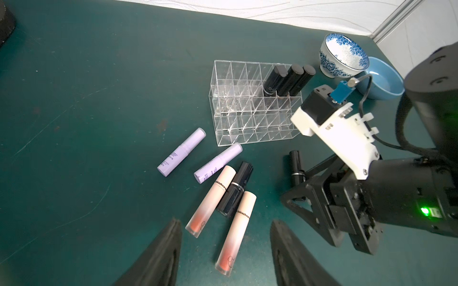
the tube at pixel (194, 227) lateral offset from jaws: Left 3.7 cm
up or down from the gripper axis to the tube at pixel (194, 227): Down
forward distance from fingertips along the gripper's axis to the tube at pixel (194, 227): 6.2 cm
